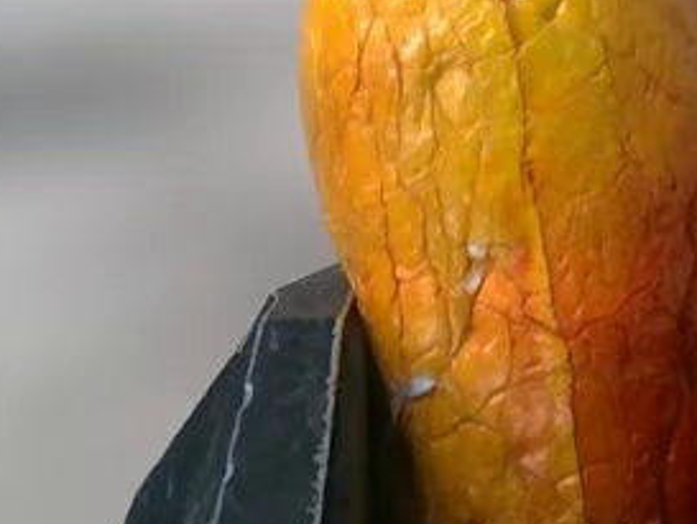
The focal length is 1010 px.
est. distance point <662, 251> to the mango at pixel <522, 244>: 1.1 centimeters
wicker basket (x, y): no wicker basket visible
